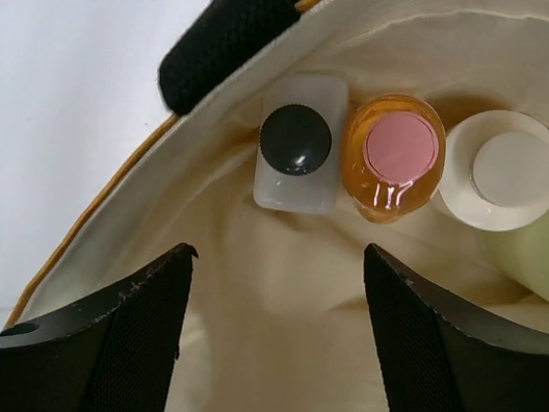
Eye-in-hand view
pixel (444, 102) range from camera - 23.8 cm
depth margin pixel (302, 345) over the squat cream-white jar near (502, 171) - 9.1 cm
pixel (6, 407) camera depth - 5.6 cm
which nearer pixel (404, 305) vs the small white dark-capped bottle near (296, 146) - pixel (404, 305)
front-most of pixel (366, 344), pixel (49, 45) - pixel (366, 344)
